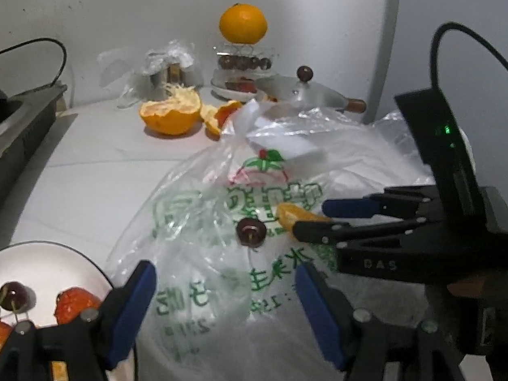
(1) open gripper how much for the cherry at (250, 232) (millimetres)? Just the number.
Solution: 27
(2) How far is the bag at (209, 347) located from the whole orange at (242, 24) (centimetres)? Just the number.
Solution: 49.0
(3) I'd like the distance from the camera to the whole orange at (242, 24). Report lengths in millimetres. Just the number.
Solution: 378
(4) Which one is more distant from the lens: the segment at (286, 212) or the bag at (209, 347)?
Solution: segment
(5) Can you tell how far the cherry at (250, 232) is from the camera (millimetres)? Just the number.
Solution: 206
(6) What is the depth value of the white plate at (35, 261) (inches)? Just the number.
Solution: 6.1
